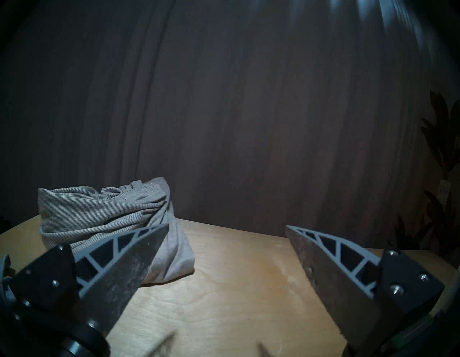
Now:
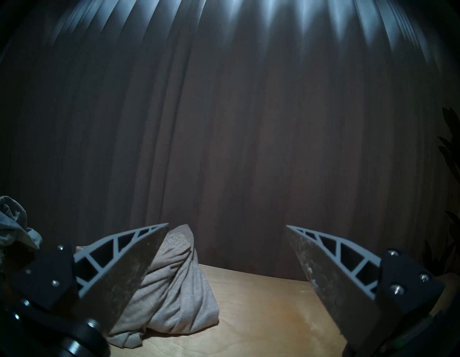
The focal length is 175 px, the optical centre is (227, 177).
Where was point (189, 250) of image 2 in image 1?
[164, 199]
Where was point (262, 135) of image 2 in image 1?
[246, 97]
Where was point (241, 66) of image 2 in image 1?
[228, 22]
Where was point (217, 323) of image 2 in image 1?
[192, 272]
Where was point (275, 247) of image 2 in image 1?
[252, 211]
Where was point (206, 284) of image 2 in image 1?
[182, 233]
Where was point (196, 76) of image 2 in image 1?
[179, 28]
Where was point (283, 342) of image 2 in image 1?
[260, 293]
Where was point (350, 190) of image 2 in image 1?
[328, 159]
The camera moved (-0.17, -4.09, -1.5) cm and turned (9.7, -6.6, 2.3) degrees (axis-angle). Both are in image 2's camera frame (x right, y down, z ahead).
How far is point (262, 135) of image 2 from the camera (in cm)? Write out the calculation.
Same point in image 1: (246, 97)
Lens distortion: small
With the camera's turn undone = (246, 97) rotated by (-9.7, 6.6, -2.3) degrees = (262, 128)
Disparity in y = 128 − 135 = -7 px, too small to triangulate
Depth by eye ≈ 96.5 cm
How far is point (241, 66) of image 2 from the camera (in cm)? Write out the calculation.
Same point in image 1: (228, 22)
Lens distortion: too large to triangulate
Depth by eye ≈ 95.6 cm
